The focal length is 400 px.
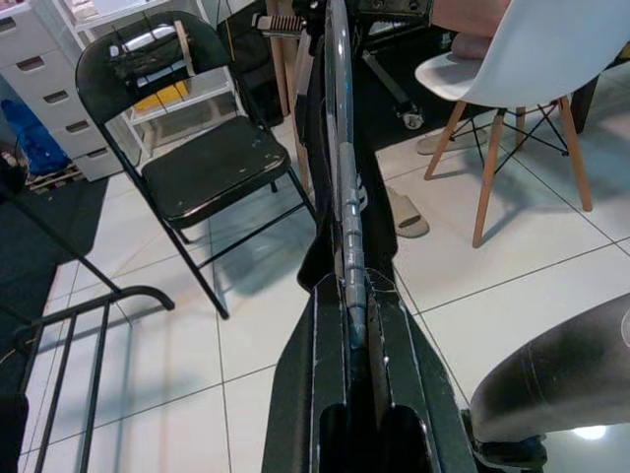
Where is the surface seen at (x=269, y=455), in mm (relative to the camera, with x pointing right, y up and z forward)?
(-8, -36, 63)

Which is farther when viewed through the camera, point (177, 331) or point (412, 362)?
point (177, 331)

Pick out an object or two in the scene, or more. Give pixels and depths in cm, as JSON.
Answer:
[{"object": "grey rod", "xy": [351, 223], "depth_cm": 10.4}]

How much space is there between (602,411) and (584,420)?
29 millimetres

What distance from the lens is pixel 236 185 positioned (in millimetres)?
986

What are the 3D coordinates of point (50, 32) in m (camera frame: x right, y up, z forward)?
(-0.974, 0.739, 1.429)

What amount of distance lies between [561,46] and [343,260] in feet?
2.91

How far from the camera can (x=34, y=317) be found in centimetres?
128.4

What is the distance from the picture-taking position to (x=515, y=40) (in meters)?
0.74

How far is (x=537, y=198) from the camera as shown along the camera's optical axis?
4.036ft

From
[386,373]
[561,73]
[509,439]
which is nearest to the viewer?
[386,373]

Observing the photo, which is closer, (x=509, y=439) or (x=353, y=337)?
(x=353, y=337)

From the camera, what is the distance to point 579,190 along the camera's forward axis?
1.12 metres

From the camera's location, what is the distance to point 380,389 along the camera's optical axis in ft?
0.22

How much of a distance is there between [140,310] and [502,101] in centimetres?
113.6

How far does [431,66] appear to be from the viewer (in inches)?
42.99

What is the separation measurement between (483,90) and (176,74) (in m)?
0.78

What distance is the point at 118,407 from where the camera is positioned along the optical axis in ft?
3.30
